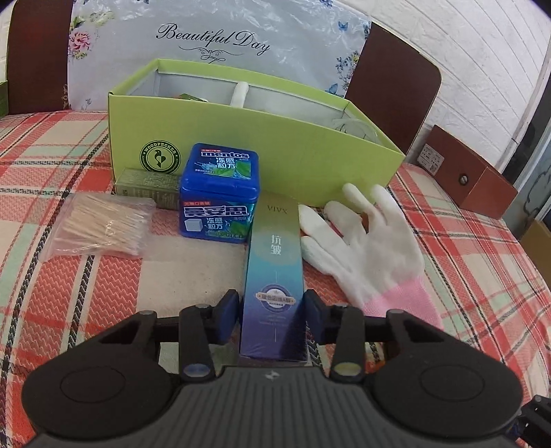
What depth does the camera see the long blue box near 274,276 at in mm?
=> 160
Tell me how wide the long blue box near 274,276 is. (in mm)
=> 38
